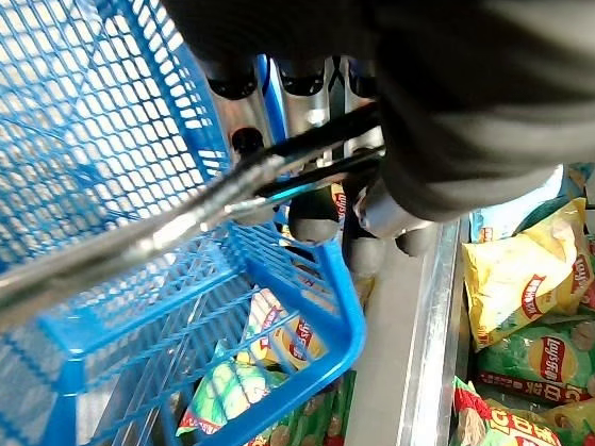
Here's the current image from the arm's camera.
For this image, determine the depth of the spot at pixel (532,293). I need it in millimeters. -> 487 millimeters.
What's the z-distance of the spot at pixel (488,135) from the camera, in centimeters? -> 5.7 centimeters.
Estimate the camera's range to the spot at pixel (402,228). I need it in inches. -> 4.0 inches.
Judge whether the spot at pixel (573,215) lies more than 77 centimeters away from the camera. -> No.
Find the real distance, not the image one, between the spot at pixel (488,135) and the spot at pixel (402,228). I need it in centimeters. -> 4.8 centimeters.
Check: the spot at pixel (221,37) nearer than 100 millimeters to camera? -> Yes.
